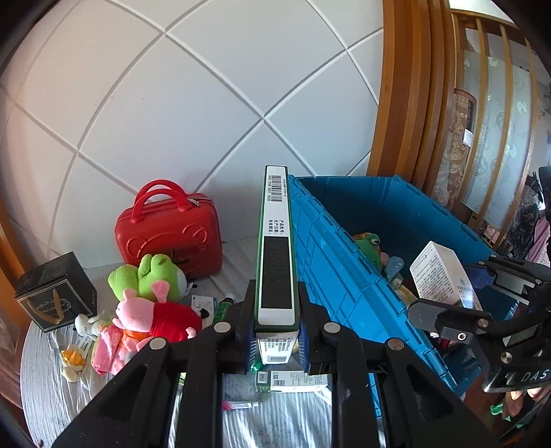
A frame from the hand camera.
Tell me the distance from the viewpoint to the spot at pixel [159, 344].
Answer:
It's roughly 0.064m from the lens.
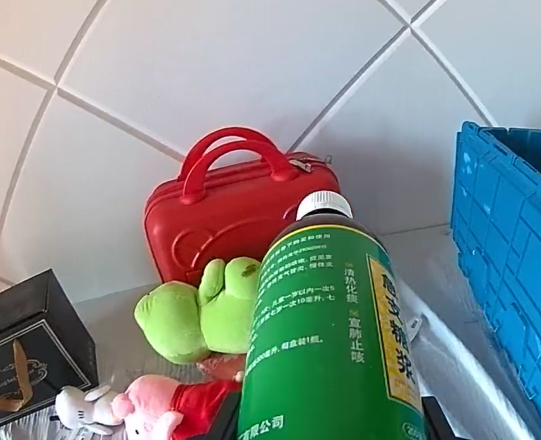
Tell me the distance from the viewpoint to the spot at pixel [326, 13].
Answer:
It's roughly 0.584m from the lens.
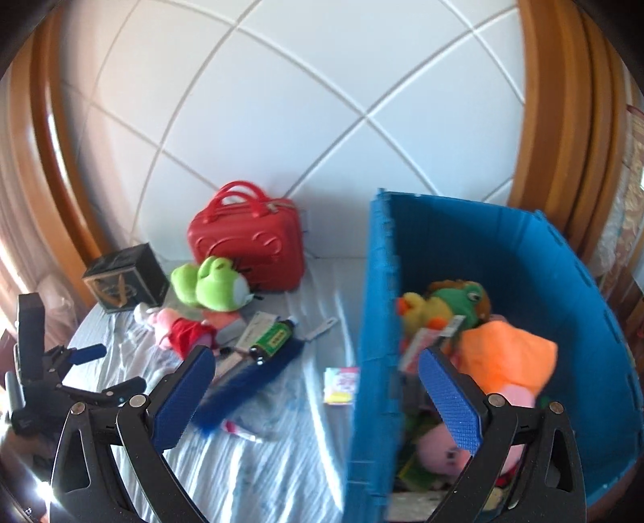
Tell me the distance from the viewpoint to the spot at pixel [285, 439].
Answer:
It's roughly 0.395m from the lens.
